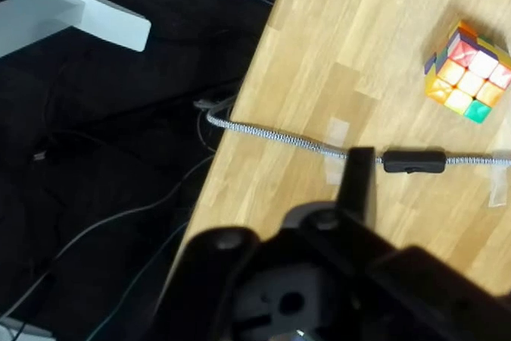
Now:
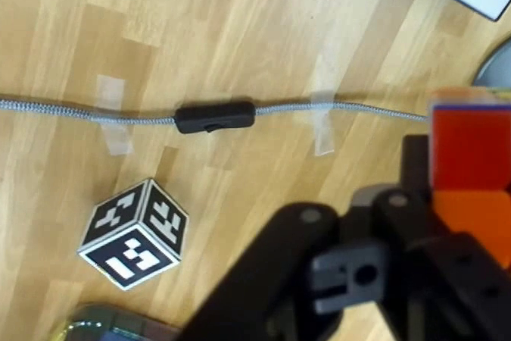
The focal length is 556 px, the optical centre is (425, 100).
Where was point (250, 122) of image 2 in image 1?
[441, 169]
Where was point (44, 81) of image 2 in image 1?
[292, 118]
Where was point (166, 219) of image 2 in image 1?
hidden
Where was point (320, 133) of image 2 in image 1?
[496, 187]
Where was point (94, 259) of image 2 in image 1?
hidden
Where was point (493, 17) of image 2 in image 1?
out of view
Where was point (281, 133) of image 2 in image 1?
[463, 182]
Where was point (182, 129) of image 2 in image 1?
[386, 169]
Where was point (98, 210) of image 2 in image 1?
hidden
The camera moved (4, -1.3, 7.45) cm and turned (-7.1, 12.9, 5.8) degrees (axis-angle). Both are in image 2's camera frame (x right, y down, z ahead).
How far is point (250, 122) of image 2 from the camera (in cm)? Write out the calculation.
In image 1: (441, 169)
Lens distortion: small
With the camera's turn undone = (441, 169) rotated by (7.1, -12.9, -5.8) degrees = (318, 105)
Shift in x = 318 − 250 = 68 px
Pixels from centre = 318 − 425 = -107 px
Depth = (focal length × move right − pixels from centre × move ahead) / shift = (556 × 4 − (-107) × 7.45) / 68 = (2224 − (-797.15)) / 68 = 3021.15 / 68 = 44.4 cm
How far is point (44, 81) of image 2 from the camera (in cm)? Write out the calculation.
In image 1: (292, 118)
Lens distortion: small
With the camera's turn undone = (292, 118) rotated by (7.1, -12.9, -5.8) degrees = (148, 69)
Shift in x = 148 − 44 = 104 px
Pixels from centre = 148 − 425 = -277 px
Depth = (focal length × move right − pixels from centre × move ahead) / shift = (556 × 4 − (-277) × 7.45) / 104 = (2224 − (-2063.65)) / 104 = 4287.65 / 104 = 41.2 cm
